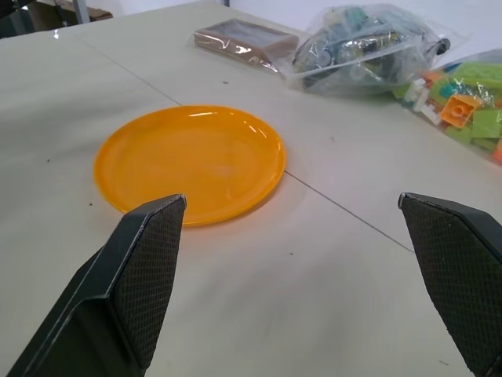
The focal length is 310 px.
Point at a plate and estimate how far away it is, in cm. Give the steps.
Position in the image: (189, 161)
Edges: (93, 166), (285, 166)
Span in the image = 285 - 93 = 192 px
Actual span ≈ 20.0 cm
Distance from the camera = focal length · actual span / span in the image = 310 · 20.0 / 192 = 32.3 cm
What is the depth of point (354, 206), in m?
0.315
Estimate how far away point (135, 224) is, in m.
0.072
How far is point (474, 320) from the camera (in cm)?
6.8
